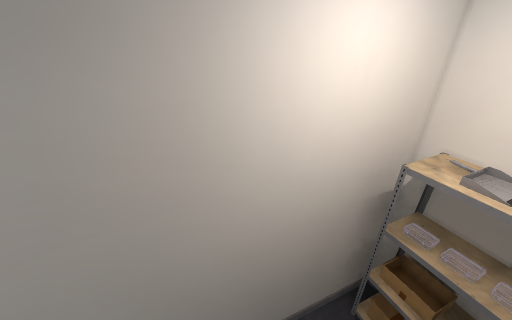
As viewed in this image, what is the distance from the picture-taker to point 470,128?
1.274 metres

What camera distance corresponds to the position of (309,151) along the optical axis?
1.166m

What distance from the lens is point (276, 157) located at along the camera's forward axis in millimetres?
1092

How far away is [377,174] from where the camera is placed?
1528 millimetres

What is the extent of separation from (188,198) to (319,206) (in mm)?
853

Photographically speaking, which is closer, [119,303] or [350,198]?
[119,303]

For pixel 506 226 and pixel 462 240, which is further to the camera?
pixel 462 240

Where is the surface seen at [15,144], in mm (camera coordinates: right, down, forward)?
(-737, -47, 658)

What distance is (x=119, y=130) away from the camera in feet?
2.479

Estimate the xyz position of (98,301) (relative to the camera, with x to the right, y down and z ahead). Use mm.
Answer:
(-753, 676, 1026)

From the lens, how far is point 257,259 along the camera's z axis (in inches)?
54.54

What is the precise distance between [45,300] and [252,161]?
106.8cm

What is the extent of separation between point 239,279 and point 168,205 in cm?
77.7

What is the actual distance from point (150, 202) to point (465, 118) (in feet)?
5.896

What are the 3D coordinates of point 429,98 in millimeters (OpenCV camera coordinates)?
(1128, -400, 1397)

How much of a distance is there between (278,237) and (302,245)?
0.263 meters

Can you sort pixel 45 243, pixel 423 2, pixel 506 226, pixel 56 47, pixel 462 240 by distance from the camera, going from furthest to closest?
pixel 462 240
pixel 506 226
pixel 423 2
pixel 45 243
pixel 56 47

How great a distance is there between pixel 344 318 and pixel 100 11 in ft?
8.711

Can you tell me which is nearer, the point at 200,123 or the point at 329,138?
the point at 200,123

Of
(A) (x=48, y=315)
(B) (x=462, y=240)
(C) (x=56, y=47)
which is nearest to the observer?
(C) (x=56, y=47)

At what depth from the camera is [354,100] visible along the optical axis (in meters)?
1.141

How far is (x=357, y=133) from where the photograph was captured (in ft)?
4.135

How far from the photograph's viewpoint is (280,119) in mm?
1005
